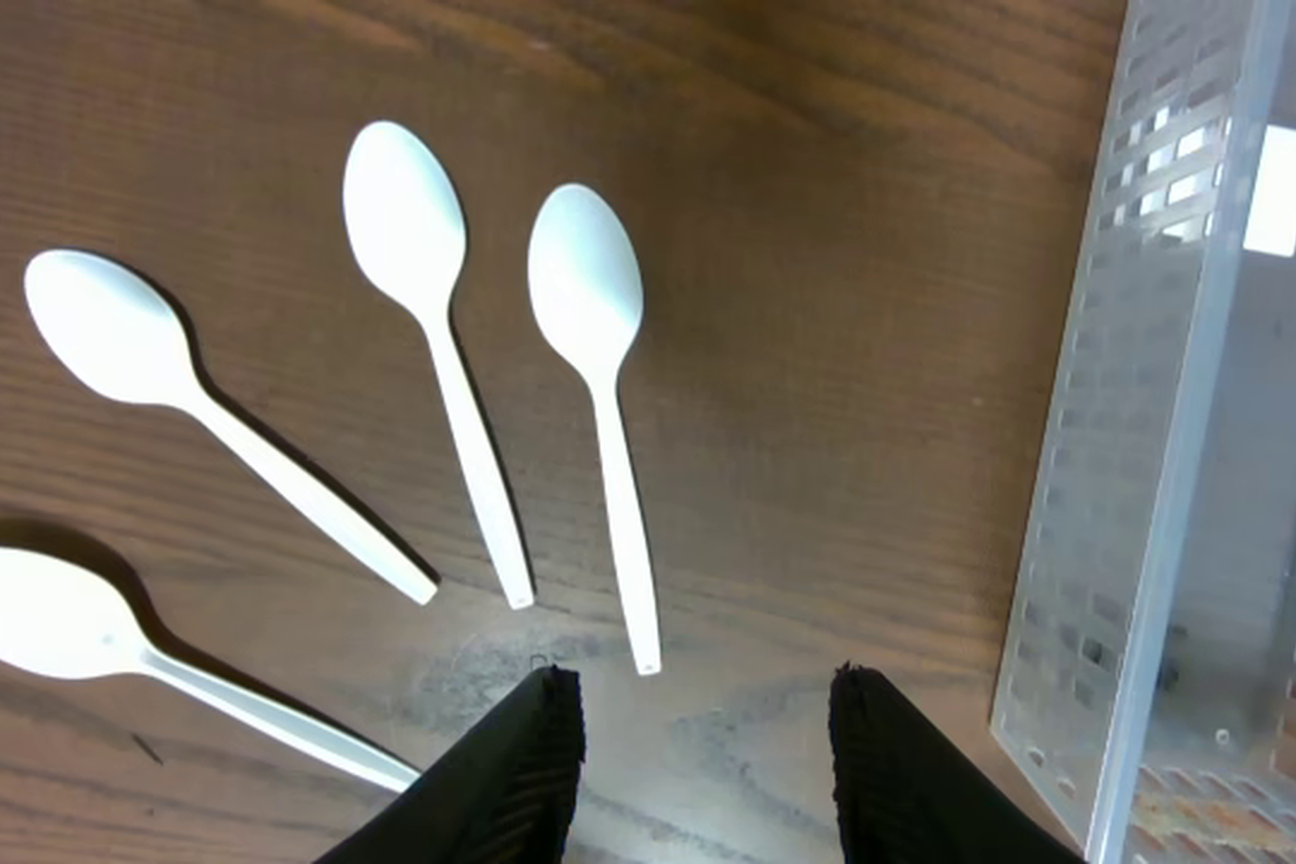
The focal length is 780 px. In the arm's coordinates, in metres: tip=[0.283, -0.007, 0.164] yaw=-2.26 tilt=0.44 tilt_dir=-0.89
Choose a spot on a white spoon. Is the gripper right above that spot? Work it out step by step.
White spoon: pixel (586, 284)
Going straight down, the gripper lands at: (647, 516)
Offset right in the image ≈ -0.021 m
Offset up in the image ≈ 0.080 m
Image right, in the arm's axes = (cos(yaw), sin(yaw)) = (cos(-2.26), sin(-2.26)) = (-0.636, -0.772)
Image up, in the arm's axes = (-sin(yaw), cos(yaw)) = (0.772, -0.636)
Move = offset right × image right + offset up × image up = -0.021 × (-0.636, -0.772) + 0.080 × (0.772, -0.636) = (0.075, -0.035) m
New position = tip + move = (0.283, -0.007) + (0.075, -0.035) = (0.358, -0.042) m
Distance to move = √(0.075² + (-0.035)²) = 0.083 m
Lined up (within 0.02 m)? 0.083 ≥ 0.02, so no
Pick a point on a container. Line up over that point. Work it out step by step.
Container: pixel (1227, 718)
Going straight down, the gripper lands at: (647, 516)
Offset right in the image ≈ 0.219 m
Offset up in the image ≈ -0.077 m
Image right, in the arm's axes = (cos(yaw), sin(yaw)) = (cos(-2.26), sin(-2.26)) = (-0.636, -0.772)
Image up, in the arm's axes = (-sin(yaw), cos(yaw)) = (0.772, -0.636)
Move = offset right × image right + offset up × image up = 0.219 × (-0.636, -0.772) + (-0.077) × (0.772, -0.636) = (-0.199, -0.120) m
New position = tip + move = (0.283, -0.007) + (-0.199, -0.120) = (0.084, -0.127) m
Distance to move = √((-0.199)² + (-0.120)²) = 0.232 m
Lined up to begin with (within 0.02 m)? 0.232 ≥ 0.02, so no
